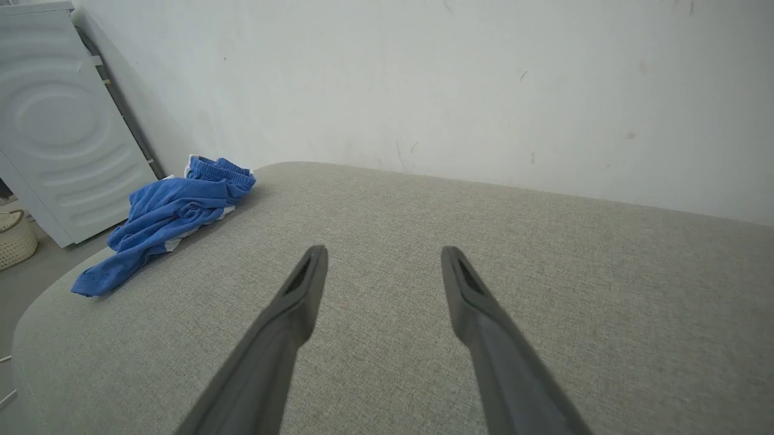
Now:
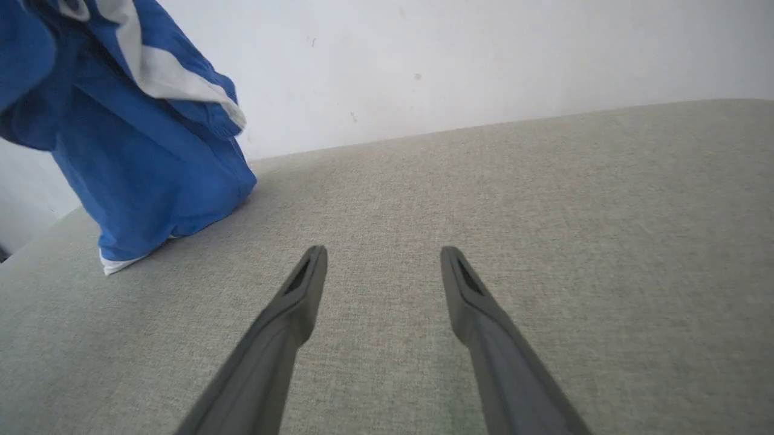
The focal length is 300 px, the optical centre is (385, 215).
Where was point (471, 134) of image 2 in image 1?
[714, 230]
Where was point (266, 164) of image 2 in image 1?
[445, 189]
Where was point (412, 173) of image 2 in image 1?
[650, 265]
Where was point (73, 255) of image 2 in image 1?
[264, 227]
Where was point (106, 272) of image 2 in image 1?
hidden
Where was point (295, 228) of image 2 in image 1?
[511, 290]
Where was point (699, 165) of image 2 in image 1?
out of view
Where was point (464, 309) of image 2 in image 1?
on the gripper
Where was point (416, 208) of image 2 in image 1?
[675, 322]
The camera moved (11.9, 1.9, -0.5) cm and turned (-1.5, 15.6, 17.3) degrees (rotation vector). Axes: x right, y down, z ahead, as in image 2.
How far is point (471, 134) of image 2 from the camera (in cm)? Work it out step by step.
Match in image 1: (714, 230)
Lens distortion: too large to triangulate
Estimated depth ≈ 34.7 cm
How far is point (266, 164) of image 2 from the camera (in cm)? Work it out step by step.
Match in image 1: (445, 189)
Lens distortion: small
Corrected for the turn = (445, 189) rotated by (1.5, -15.6, -17.3) degrees = (352, 177)
Shift in x = 352 - 266 = 86 px
Pixels from centre = 352 - 385 = -33 px
Depth = (focal length * move right - pixels from centre * move ahead) / shift = (300 * 11.9 - (-33) * (-0.5)) / 86 = (3570 - 16.5) / 86 = 3553.5 / 86 = 41.3 cm
